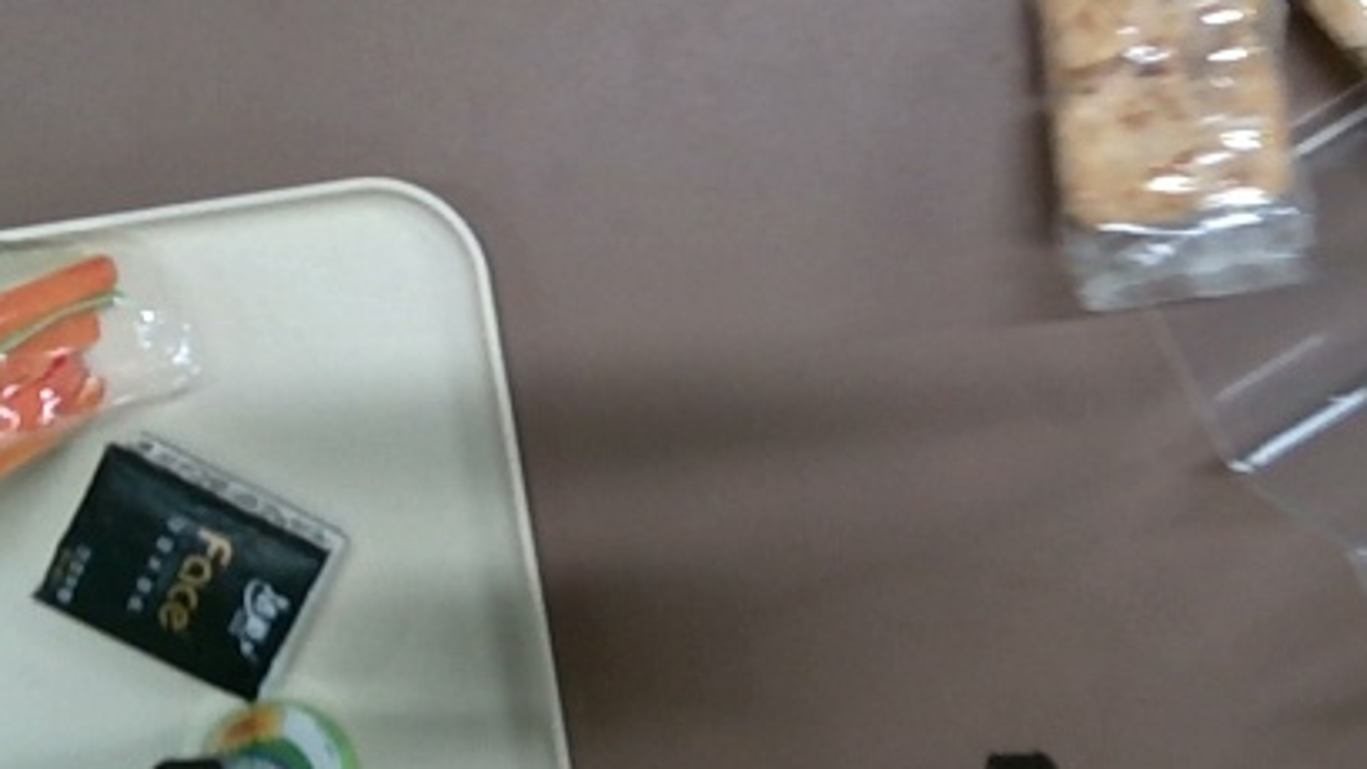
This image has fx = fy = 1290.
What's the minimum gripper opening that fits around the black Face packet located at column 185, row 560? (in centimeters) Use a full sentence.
A grasp on the black Face packet located at column 185, row 560 requires a jaw opening of about 7.2 centimeters.

